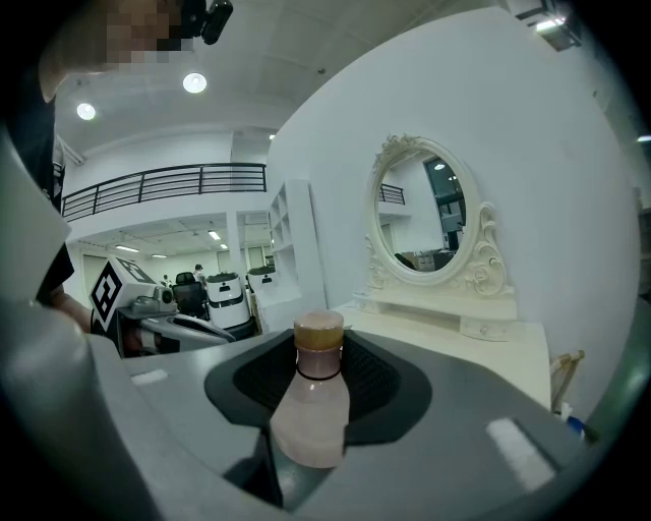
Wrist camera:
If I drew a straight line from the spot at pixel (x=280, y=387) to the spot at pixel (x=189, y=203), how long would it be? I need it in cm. approx 396 centimeters
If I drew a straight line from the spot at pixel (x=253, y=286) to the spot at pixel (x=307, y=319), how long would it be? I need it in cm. approx 270 centimeters
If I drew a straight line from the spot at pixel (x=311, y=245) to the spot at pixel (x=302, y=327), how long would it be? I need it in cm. approx 139 centimeters
